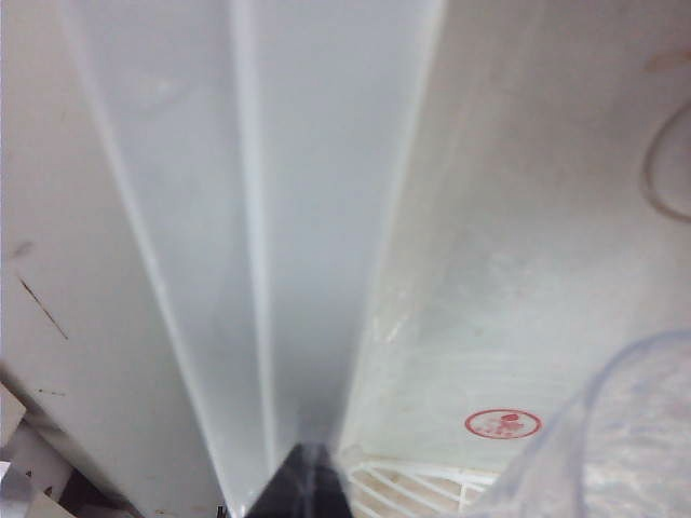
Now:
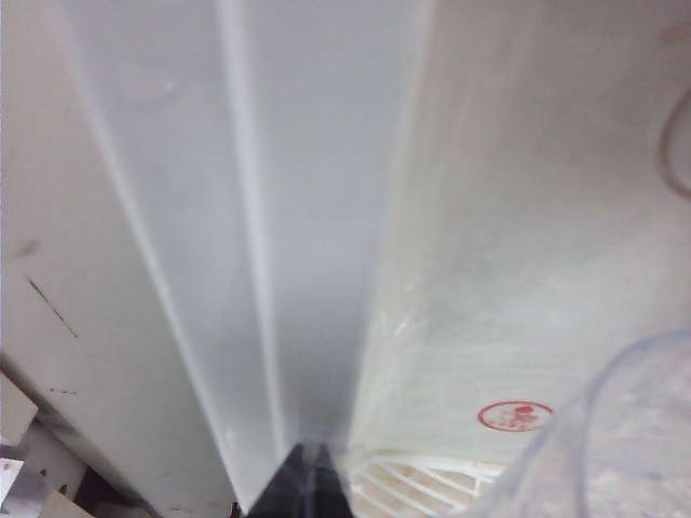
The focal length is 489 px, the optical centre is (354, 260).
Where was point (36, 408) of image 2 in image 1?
[24, 409]
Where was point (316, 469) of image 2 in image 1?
on the gripper
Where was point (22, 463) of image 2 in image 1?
[8, 464]
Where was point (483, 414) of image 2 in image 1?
[470, 422]
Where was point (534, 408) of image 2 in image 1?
[521, 416]
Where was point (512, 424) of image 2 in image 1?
[498, 432]
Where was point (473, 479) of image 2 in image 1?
[459, 486]
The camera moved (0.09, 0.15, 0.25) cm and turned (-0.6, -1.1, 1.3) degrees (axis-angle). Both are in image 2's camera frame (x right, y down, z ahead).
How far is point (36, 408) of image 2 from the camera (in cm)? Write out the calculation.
Match in image 1: (24, 409)
Lens distortion: small
With the camera's turn undone = (24, 409) rotated by (0.6, 1.1, -1.3) degrees = (42, 409)
Parallax in x = 42 - 36 = 6 px, too small to triangulate
Depth by eye: about 23.6 cm
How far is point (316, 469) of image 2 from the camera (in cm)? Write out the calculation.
Match in image 1: it moves with the camera, so can't triangulate
Depth by eye: about 8.7 cm
